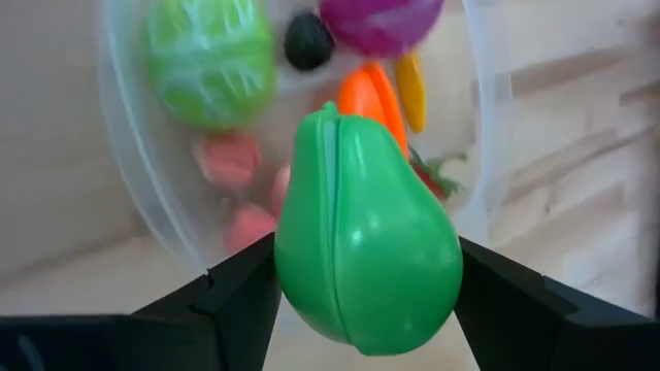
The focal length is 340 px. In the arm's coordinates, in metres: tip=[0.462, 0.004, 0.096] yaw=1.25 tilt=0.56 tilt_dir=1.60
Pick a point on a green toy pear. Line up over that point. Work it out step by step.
Green toy pear: at (360, 242)
Spot straight below the gripper: (363, 247)
Offset right in the picture ≈ -0.020 m
Offset up in the picture ≈ 0.012 m
Picture right, in the arm's axes = (cos(yaw), sin(yaw)) = (cos(1.25), sin(1.25)) = (0.315, 0.949)
Picture up, in the arm's axes = (-sin(yaw), cos(yaw)) = (-0.949, 0.315)
Move = offset right · picture right + offset up · picture up = -0.020 · (0.315, 0.949) + 0.012 · (-0.949, 0.315) = (-0.018, -0.015) m
New position = tip + move = (0.462, 0.004) + (-0.018, -0.015) = (0.444, -0.011) m
Length of the move = √((-0.018)² + (-0.015)²) = 0.023 m
Already lined up (within 0.02 m)? 0.023 ≥ 0.02, so no
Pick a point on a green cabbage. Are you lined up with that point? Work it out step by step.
Green cabbage: at (211, 62)
Spot straight below the gripper: (363, 247)
Offset right in the picture ≈ -0.036 m
Offset up in the picture ≈ 0.062 m
Picture right, in the arm's axes = (cos(yaw), sin(yaw)) = (cos(1.25), sin(1.25)) = (0.315, 0.949)
Picture up, in the arm's axes = (-sin(yaw), cos(yaw)) = (-0.949, 0.315)
Move = offset right · picture right + offset up · picture up = -0.036 · (0.315, 0.949) + 0.062 · (-0.949, 0.315) = (-0.070, -0.015) m
New position = tip + move = (0.462, 0.004) + (-0.070, -0.015) = (0.392, -0.011) m
Length of the move = √((-0.070)² + (-0.015)²) = 0.072 m
Lined up (within 0.02 m)? 0.072 ≥ 0.02, so no
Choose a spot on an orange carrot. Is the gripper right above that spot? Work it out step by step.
Orange carrot: at (372, 98)
Spot straight below the gripper: (363, 247)
Offset right in the picture ≈ 0.040 m
Offset up in the picture ≈ 0.054 m
Picture right, in the arm's axes = (cos(yaw), sin(yaw)) = (cos(1.25), sin(1.25)) = (0.315, 0.949)
Picture up, in the arm's axes = (-sin(yaw), cos(yaw)) = (-0.949, 0.315)
Move = offset right · picture right + offset up · picture up = 0.040 · (0.315, 0.949) + 0.054 · (-0.949, 0.315) = (-0.039, 0.055) m
New position = tip + move = (0.462, 0.004) + (-0.039, 0.055) = (0.423, 0.059) m
Length of the move = √((-0.039)² + 0.055²) = 0.067 m
Lined up (within 0.02 m)? 0.067 ≥ 0.02, so no
